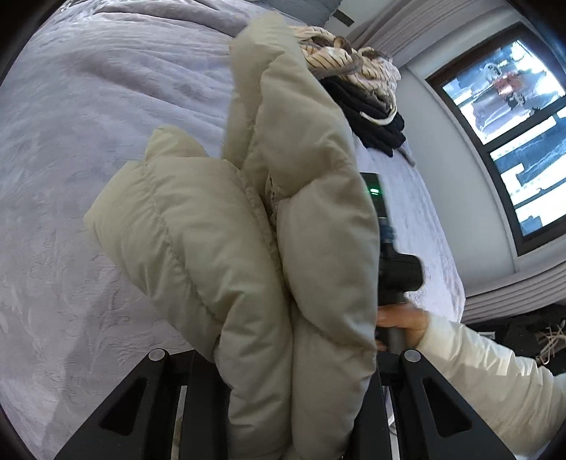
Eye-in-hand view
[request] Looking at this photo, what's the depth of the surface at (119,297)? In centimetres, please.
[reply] 15.3 cm
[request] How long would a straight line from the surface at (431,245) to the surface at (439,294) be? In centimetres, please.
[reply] 16.0 cm
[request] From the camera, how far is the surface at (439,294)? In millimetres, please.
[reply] 487 mm
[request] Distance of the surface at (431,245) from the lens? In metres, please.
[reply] 0.569 m
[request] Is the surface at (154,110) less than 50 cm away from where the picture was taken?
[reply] Yes
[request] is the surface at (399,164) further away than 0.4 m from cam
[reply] Yes
